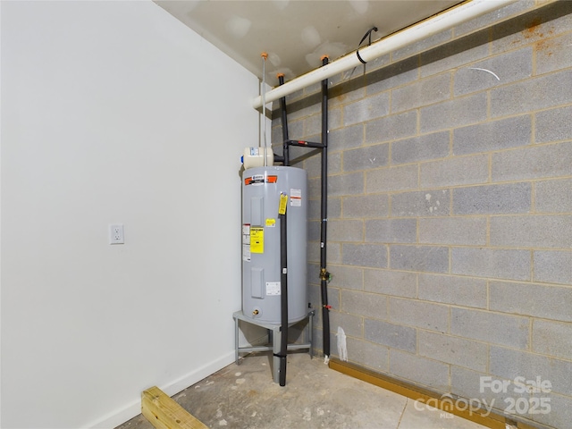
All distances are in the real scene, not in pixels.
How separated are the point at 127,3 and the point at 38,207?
1274mm

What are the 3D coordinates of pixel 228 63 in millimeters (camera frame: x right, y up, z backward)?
(-474, 1238, -2090)

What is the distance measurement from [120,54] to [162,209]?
93 cm

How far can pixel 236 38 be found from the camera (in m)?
1.90

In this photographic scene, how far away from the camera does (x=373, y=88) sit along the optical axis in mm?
1890

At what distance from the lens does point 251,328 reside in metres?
2.28

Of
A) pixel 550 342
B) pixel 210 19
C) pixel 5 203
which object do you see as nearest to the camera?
pixel 5 203

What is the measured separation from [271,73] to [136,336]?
2296mm

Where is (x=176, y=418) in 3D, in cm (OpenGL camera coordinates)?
(-57, -106, -132)

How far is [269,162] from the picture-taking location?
77.9 inches

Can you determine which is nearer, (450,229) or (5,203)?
(5,203)

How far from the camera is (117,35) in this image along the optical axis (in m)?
1.46

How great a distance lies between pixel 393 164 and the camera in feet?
5.87

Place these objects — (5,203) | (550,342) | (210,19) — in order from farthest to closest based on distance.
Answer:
1. (210,19)
2. (550,342)
3. (5,203)

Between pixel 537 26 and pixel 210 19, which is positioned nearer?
pixel 537 26

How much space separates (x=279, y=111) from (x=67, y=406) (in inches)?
97.6

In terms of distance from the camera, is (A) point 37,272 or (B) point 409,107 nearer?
(A) point 37,272

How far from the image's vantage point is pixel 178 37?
5.74 ft

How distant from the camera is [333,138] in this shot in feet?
6.82

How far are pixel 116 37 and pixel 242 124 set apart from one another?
981 mm

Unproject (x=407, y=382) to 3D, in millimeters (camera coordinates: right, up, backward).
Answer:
(825, -1133, -1720)

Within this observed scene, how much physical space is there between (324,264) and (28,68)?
2.05m

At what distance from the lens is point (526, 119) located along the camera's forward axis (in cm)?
138
